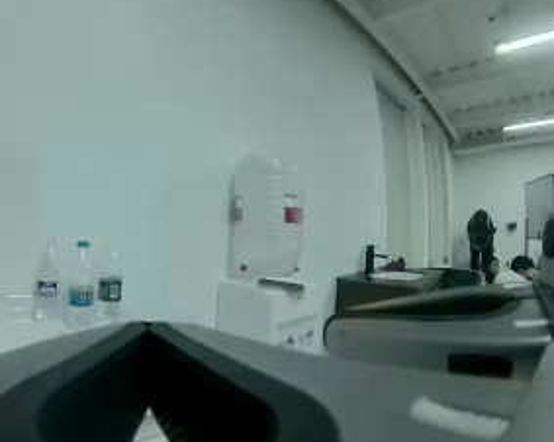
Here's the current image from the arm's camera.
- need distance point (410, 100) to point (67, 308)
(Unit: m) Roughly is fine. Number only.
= 4.1
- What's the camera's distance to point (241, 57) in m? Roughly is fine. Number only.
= 1.2
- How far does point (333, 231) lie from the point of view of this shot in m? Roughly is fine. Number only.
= 1.9
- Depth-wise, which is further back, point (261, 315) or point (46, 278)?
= point (261, 315)
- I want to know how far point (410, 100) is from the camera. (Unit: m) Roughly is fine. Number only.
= 3.7
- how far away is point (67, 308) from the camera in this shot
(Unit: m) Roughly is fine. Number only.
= 0.6
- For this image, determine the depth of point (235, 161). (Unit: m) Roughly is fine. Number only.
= 1.2
